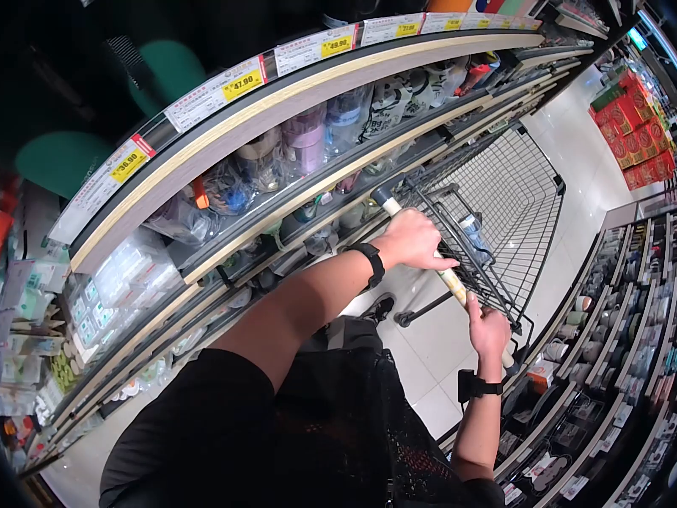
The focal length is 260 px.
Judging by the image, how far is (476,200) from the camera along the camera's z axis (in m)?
1.022

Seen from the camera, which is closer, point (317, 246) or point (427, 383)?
point (317, 246)

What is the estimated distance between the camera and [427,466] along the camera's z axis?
0.692 ft

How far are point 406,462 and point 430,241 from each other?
0.343m

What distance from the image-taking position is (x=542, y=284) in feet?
4.702

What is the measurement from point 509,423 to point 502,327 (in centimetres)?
134.3

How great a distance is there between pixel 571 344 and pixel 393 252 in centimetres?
163.0

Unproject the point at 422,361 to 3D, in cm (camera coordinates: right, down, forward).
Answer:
(49.5, 64.0, 140.6)

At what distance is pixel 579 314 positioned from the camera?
119.9 centimetres

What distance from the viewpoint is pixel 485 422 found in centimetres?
34.3

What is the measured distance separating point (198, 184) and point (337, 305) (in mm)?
249

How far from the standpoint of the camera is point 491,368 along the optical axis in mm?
390

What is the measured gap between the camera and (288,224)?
88.3cm

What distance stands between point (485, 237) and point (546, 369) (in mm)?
1040

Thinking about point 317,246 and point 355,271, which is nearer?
point 355,271

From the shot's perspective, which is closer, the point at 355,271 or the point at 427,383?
the point at 355,271

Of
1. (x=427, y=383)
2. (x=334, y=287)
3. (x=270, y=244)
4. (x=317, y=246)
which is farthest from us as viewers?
(x=427, y=383)

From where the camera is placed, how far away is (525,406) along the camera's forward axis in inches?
43.92

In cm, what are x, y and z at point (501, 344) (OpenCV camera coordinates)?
(31.2, 17.6, 41.1)

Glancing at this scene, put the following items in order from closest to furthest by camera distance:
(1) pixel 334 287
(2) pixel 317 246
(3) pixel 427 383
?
(1) pixel 334 287 → (2) pixel 317 246 → (3) pixel 427 383

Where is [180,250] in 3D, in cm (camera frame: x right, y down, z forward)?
(-34.1, -0.8, 49.2)

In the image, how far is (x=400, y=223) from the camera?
0.444m

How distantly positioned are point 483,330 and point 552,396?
3.929ft
